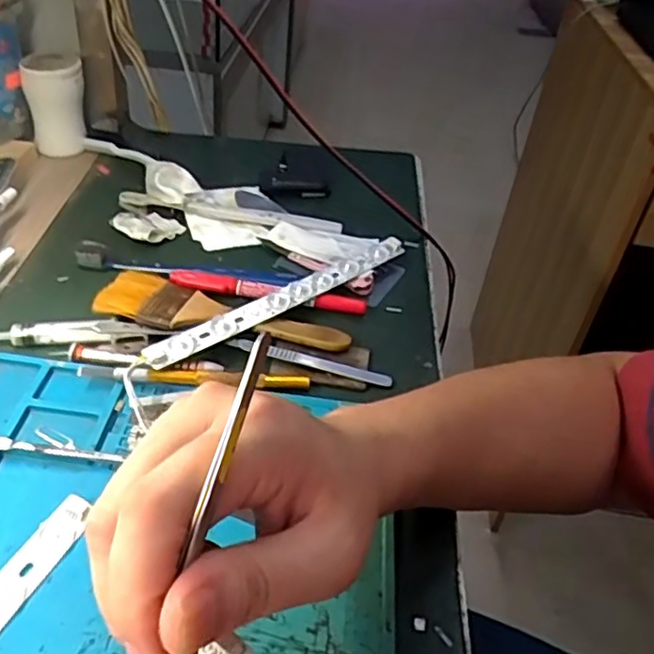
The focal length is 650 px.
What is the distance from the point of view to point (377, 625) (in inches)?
11.48

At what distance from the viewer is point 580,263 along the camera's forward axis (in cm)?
100.1

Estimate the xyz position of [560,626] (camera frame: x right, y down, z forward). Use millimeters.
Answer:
(381, 491, 1128)

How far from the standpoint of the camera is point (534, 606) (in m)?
1.137

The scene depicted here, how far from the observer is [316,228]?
51.5cm

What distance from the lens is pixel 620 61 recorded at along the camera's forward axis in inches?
36.08

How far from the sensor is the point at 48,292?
1.472 ft

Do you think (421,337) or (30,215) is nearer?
(421,337)

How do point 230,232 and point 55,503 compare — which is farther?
point 230,232

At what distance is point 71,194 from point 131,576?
0.453m

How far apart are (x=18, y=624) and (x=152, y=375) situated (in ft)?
0.479

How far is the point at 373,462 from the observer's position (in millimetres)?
245

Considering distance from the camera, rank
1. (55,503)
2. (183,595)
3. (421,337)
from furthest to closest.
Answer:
1. (421,337)
2. (55,503)
3. (183,595)

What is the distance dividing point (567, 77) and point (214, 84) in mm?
610

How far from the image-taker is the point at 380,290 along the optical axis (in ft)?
1.573

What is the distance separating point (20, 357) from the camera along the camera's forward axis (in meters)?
0.387

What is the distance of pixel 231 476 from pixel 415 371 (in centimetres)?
24.7

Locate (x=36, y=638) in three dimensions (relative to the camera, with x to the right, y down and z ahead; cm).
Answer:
(-12.2, 13.1, 27.1)

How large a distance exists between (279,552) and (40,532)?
0.165 meters

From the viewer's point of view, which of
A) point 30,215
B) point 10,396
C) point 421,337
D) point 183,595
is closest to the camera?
point 183,595

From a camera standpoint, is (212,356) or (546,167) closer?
(212,356)

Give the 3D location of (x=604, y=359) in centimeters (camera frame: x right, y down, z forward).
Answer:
(16.7, 1.9, 41.2)

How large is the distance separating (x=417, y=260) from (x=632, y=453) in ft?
0.707
